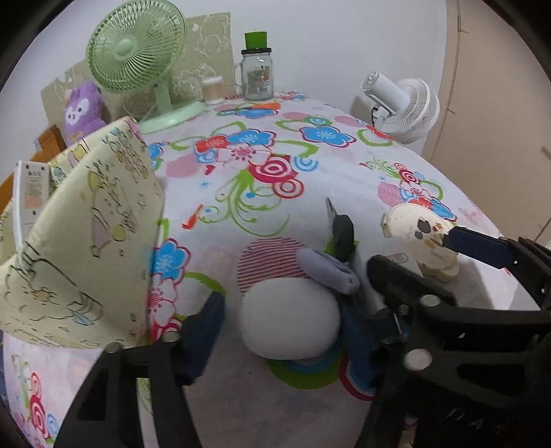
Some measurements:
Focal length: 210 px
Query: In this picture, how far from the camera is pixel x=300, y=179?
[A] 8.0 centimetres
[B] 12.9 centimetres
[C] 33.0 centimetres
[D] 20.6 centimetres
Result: D
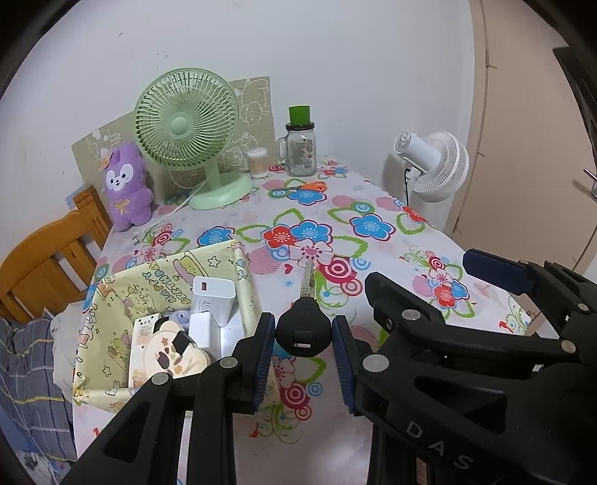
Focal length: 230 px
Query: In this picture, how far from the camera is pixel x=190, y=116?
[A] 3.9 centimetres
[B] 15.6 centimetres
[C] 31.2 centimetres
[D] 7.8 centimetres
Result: C
